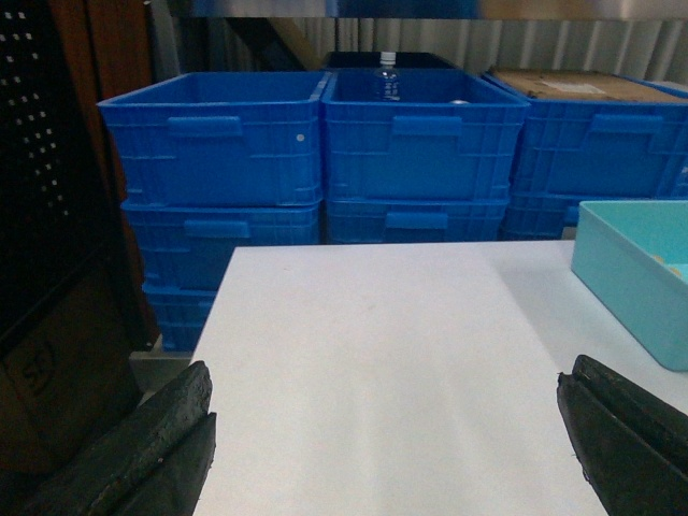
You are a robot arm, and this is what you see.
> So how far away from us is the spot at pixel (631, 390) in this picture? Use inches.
3.5 inches.
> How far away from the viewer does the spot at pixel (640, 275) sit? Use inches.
18.4 inches.
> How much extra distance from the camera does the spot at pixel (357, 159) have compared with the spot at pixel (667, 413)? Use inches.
24.0 inches.
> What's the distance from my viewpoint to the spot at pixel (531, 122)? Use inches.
27.4 inches.
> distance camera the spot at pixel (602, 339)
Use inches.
19.3 inches.
